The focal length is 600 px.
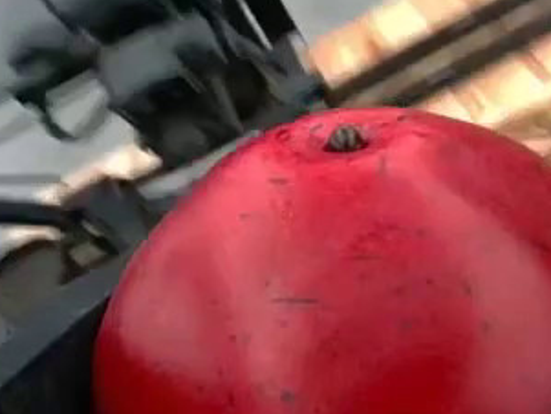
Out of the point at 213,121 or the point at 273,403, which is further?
the point at 213,121

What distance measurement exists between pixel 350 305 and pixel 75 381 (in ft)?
0.123

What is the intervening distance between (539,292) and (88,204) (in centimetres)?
32.8

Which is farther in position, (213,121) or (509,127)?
(213,121)

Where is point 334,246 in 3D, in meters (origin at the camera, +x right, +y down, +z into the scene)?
(0.007, 0.004, 0.068)

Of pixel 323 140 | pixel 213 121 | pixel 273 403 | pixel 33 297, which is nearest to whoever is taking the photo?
pixel 273 403

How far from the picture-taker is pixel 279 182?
76mm

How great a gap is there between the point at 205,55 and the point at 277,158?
26.8 centimetres

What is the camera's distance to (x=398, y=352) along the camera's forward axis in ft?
0.206

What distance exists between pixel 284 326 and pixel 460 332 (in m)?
0.019

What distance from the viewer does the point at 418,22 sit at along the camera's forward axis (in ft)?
2.086

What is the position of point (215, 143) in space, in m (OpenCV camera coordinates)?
(-0.036, -0.040, 0.369)

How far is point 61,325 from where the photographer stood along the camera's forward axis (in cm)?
7.5

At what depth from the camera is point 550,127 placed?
0.789 ft

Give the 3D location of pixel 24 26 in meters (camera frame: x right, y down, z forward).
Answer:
(-0.390, -0.283, 0.938)

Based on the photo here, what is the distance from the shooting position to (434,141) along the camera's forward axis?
0.255 ft

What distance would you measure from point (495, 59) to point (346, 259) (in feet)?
1.803

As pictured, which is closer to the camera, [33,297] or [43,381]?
[43,381]

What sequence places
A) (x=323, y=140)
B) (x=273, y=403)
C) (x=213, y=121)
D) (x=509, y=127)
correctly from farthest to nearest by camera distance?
(x=213, y=121)
(x=509, y=127)
(x=323, y=140)
(x=273, y=403)

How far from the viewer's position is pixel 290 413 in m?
0.063

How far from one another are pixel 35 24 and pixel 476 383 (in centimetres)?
97.9

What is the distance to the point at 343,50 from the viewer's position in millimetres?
667

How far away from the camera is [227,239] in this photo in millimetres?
73
